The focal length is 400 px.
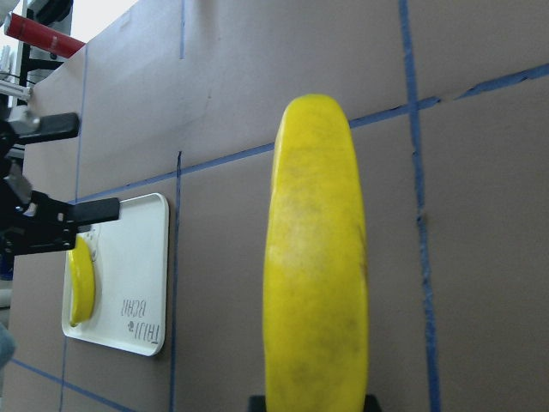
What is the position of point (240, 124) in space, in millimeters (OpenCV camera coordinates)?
(-51, -117, 577)

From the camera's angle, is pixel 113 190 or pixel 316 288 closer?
pixel 316 288

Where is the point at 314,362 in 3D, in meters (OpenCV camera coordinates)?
(0.011, 0.046, 0.115)

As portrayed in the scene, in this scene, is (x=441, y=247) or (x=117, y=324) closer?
(x=441, y=247)

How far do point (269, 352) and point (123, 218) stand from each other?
0.708m

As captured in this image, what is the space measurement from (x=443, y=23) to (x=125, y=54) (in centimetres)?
68.2

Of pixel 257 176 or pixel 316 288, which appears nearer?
pixel 316 288

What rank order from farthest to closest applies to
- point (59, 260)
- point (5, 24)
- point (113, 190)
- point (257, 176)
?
point (5, 24) > point (59, 260) > point (113, 190) > point (257, 176)

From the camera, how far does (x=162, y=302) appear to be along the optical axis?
645mm

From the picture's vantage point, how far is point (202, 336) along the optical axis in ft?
1.887

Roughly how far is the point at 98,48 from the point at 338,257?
40.09 inches

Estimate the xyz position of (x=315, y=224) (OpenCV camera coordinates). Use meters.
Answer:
(0.013, 0.006, 0.125)

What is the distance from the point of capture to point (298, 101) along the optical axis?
159mm

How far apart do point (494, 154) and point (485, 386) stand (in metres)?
0.199

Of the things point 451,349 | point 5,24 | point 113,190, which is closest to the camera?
point 451,349

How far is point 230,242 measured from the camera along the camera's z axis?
22.08 inches

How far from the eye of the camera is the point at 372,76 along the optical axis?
0.441 metres

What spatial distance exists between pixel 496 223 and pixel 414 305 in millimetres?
105

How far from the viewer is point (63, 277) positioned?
3.024ft

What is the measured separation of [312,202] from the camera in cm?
12.9

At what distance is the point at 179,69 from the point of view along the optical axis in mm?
701

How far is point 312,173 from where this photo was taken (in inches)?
5.29

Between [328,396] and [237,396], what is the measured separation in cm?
45.2
